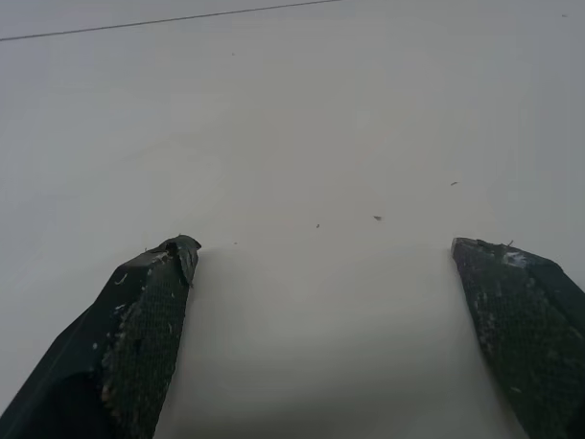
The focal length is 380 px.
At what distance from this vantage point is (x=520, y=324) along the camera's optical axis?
0.072 m

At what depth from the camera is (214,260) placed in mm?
109

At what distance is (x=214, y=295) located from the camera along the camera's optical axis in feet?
0.336

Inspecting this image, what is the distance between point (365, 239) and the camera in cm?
11.0

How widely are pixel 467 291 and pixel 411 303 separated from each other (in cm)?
1.4

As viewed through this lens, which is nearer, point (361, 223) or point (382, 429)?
point (382, 429)

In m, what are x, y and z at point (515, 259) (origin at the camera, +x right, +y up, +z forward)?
(0.045, -0.008, 0.075)

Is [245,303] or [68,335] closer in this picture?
[68,335]

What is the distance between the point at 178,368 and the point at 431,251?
0.240ft

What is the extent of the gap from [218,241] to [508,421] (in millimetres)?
85

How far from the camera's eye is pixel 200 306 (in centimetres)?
10.1

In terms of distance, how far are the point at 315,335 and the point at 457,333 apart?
35 mm

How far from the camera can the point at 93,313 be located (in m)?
0.065

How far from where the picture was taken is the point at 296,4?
0.216m

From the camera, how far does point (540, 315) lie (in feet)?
0.219

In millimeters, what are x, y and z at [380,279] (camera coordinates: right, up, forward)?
(24, -16, 102)

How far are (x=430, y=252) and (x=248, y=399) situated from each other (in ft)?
0.202

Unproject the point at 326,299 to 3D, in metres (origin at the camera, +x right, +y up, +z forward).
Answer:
(0.009, -0.021, 0.100)

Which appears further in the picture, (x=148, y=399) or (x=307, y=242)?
(x=307, y=242)

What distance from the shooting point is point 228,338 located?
9.5cm

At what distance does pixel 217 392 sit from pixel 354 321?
0.121 ft
